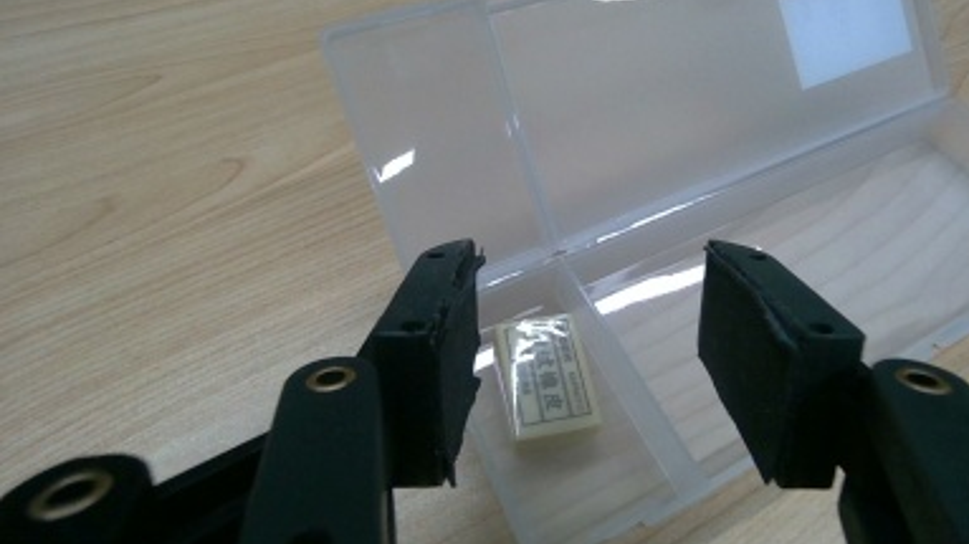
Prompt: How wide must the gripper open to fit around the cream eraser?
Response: Probably around 2.5 cm.

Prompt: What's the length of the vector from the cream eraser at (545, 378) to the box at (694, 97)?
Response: About 9.8 cm, straight-line.

